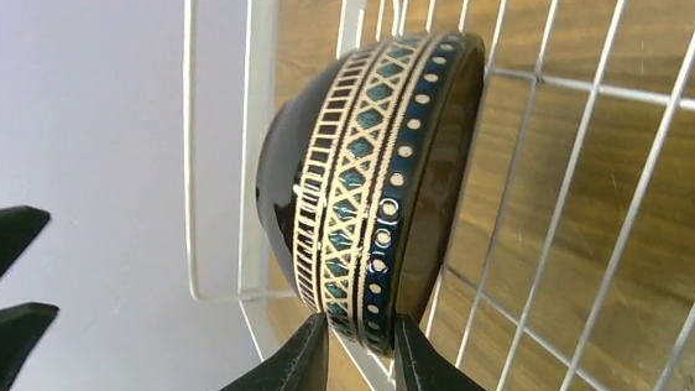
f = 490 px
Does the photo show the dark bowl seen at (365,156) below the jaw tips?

No

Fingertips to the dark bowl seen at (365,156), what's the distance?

Approximately 5.3cm

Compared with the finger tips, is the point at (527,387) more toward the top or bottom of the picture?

Bottom

